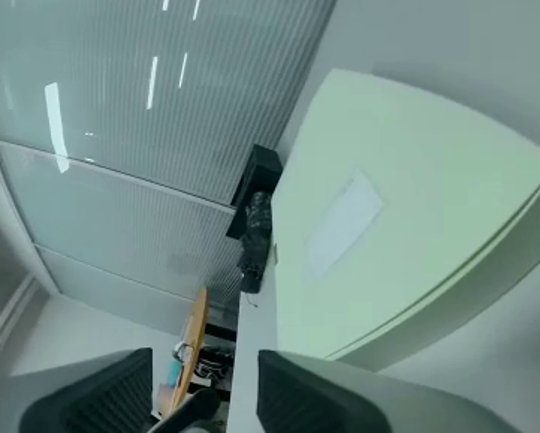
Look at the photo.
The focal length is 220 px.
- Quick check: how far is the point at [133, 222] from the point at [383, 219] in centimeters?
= 129.2
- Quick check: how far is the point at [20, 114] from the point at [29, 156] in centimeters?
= 25.9
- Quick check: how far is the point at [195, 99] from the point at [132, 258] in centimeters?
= 115.3
